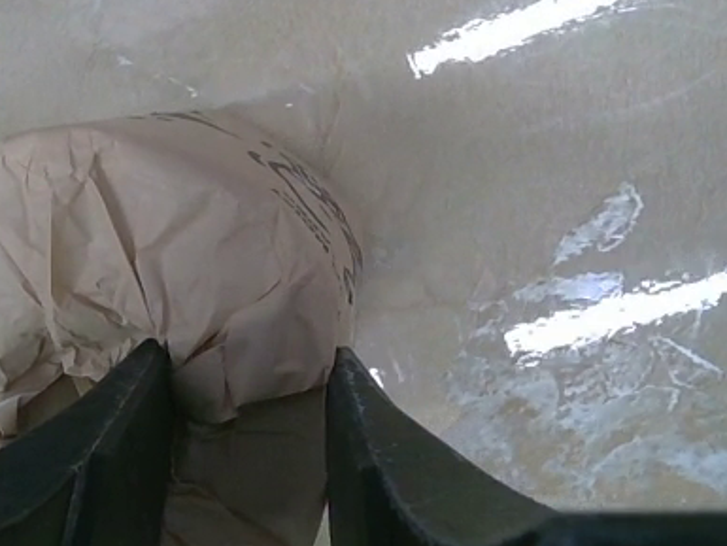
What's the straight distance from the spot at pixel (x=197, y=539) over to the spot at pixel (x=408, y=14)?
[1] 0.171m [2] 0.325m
1
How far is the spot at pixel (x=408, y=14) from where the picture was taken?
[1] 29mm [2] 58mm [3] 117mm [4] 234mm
4
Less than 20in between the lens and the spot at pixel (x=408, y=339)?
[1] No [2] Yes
2
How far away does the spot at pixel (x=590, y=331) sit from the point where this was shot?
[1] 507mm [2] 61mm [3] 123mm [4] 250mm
4
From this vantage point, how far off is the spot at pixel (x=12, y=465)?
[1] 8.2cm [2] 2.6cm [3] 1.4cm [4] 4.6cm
1
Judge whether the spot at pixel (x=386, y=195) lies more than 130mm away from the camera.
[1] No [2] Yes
2
